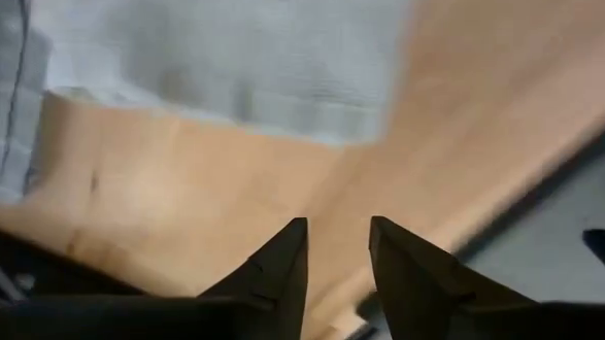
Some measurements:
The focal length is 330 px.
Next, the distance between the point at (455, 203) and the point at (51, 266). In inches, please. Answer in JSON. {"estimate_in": 11}
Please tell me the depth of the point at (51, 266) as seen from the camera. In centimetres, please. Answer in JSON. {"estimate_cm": 24}
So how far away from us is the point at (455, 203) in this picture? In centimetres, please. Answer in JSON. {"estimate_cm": 20}
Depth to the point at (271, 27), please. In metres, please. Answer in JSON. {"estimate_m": 0.16}
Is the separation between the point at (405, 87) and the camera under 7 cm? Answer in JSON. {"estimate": false}
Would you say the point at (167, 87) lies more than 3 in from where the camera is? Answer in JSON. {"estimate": true}
